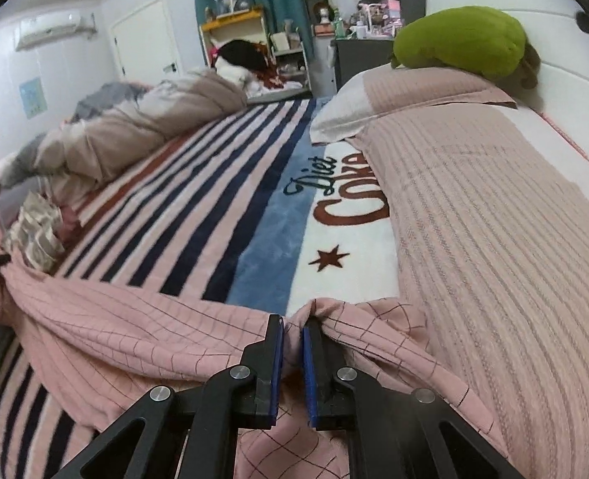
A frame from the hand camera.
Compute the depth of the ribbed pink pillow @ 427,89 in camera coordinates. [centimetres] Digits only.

39.2

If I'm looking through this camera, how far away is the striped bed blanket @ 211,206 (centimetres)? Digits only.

39.8

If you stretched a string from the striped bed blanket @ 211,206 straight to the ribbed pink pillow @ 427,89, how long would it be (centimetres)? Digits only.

46.3

